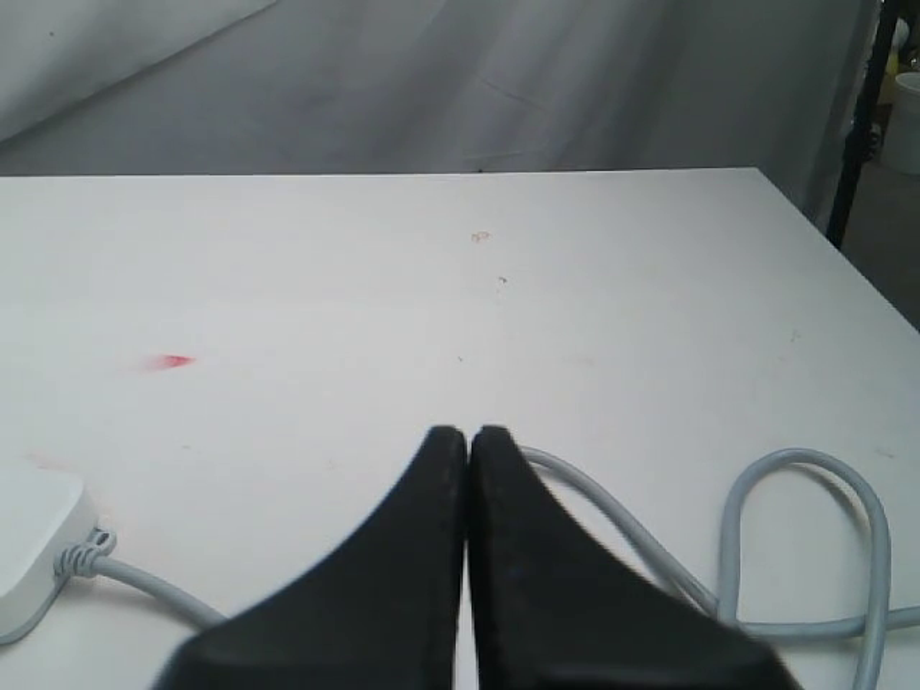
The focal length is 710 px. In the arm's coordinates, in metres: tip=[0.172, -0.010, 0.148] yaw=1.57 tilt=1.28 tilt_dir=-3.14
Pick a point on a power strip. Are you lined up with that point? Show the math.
Power strip: at (46, 506)
Where the gripper would land if lowered straight down: below the picture
Gap right in the picture ≈ -0.173 m
Gap up in the picture ≈ 0.116 m
Picture right, in the arm's axes = (cos(yaw), sin(yaw)) = (cos(1.57), sin(1.57)) = (0.001, 1.000)
Picture up, in the arm's axes = (-sin(yaw), cos(yaw)) = (-1.000, 0.001)
Move = gap right × picture right + gap up × picture up = -0.173 × (0.001, 1.000) + 0.116 × (-1.000, 0.001) = (-0.116, -0.173) m
New position = tip + move = (0.172, -0.010) + (-0.116, -0.173) = (0.056, -0.183) m
Distance to move = √((-0.116)² + (-0.173)²) = 0.208 m
Lined up (within 0.02 m)? 0.208 ≥ 0.02, so no
